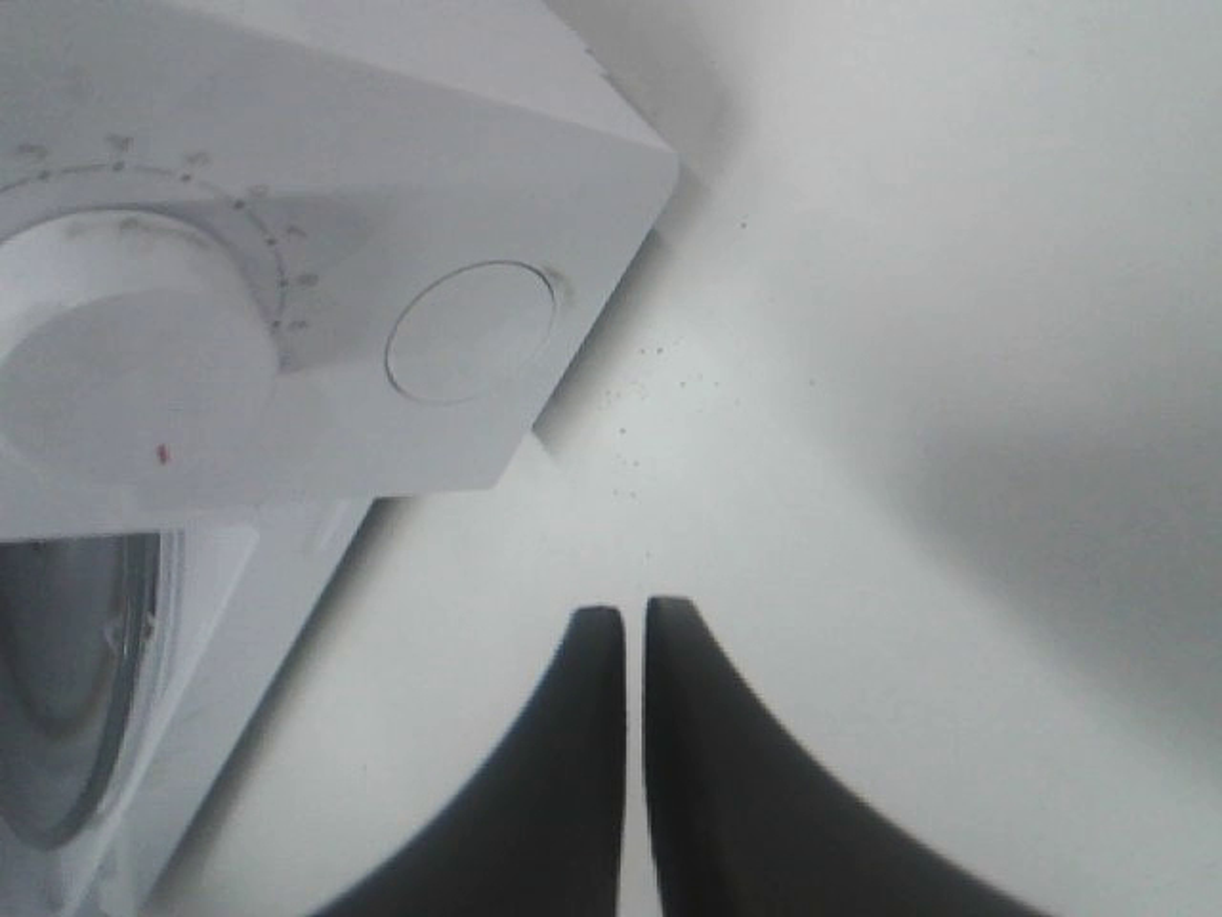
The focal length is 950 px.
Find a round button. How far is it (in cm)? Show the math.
Position in the image: (470, 331)
Opposite edges: (394, 382), (547, 285)
Apparent span = sqrt((547 - 394)**2 + (382 - 285)**2) = 181 px
Physical span ~ 3.4 cm
Depth = focal length * physical span / apparent span = 950 * 3.4 / 181 = 17.8 cm
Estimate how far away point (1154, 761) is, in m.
0.136
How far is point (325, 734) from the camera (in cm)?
28.8
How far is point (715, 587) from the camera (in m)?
0.191
